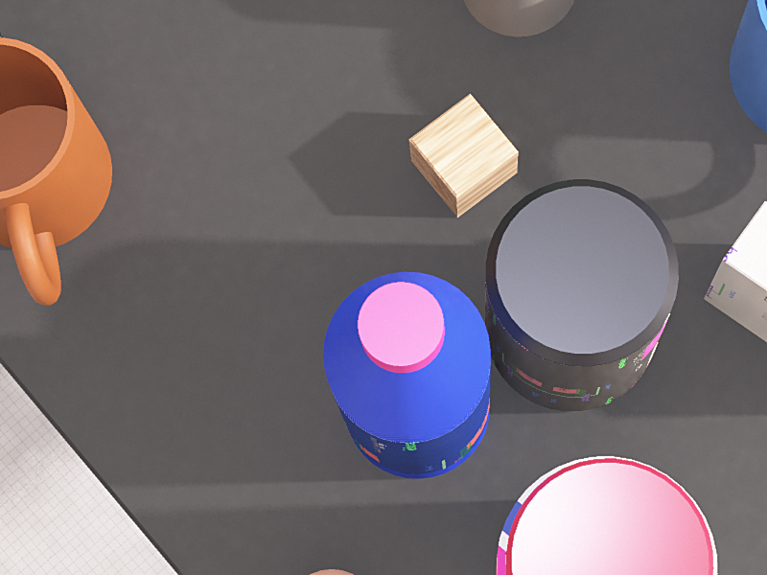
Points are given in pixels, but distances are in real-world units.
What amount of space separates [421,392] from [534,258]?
0.077m

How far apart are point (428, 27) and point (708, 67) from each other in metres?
0.127

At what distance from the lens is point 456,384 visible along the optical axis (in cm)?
72.4

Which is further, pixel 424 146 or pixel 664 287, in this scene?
pixel 424 146

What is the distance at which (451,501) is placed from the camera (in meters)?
0.846

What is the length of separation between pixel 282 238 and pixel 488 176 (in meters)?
0.098

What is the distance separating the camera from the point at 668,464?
0.845m

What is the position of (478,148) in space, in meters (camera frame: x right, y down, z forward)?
(0.041, -0.060, 0.847)

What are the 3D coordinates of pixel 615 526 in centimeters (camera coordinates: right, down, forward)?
(8.2, 8.5, 70.1)

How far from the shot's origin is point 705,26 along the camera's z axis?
890 mm

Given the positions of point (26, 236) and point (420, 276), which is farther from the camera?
point (26, 236)

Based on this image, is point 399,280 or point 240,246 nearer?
point 399,280

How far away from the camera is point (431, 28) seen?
2.940 feet

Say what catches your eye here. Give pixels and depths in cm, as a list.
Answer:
- can (577, 293): 75.2 cm
- bottle (410, 373): 70.7 cm

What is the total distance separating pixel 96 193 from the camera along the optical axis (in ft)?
2.842

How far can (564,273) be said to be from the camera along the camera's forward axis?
754 mm

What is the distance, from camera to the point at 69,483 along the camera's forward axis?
1.733m
